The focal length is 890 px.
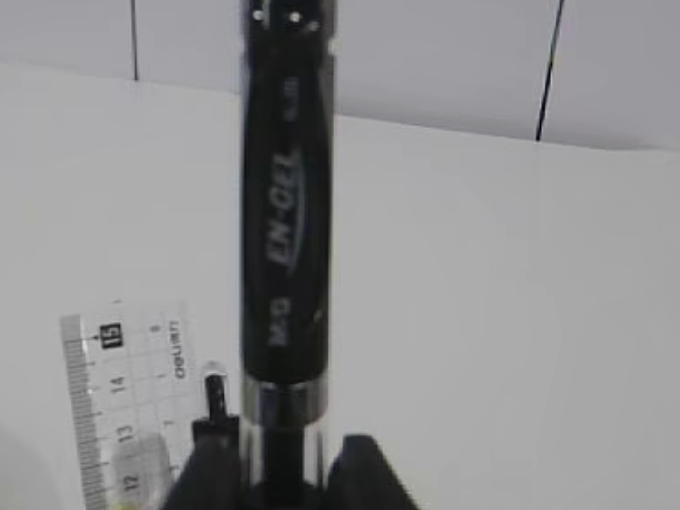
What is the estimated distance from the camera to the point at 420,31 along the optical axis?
815 millimetres

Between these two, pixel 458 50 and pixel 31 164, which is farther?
pixel 458 50

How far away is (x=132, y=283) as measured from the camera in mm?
504

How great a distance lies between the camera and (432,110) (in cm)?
84.1

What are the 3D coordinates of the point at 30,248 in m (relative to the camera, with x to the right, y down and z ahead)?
(-0.190, -0.004, 0.539)

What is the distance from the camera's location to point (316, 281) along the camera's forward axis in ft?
0.334

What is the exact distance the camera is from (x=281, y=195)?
9.9 centimetres

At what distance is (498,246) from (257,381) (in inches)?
19.30

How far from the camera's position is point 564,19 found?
77.3 centimetres

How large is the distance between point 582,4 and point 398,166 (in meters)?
0.211

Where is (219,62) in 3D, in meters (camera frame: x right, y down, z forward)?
(-0.119, -0.190, 0.884)

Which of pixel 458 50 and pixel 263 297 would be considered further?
pixel 458 50

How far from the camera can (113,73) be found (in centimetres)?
93.0

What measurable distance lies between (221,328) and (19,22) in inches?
24.58

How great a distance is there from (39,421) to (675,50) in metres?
0.601

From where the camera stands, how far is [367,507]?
3.76 inches

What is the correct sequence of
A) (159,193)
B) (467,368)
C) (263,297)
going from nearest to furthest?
(263,297) < (467,368) < (159,193)

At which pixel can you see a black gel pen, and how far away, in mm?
[285, 201], 99 mm
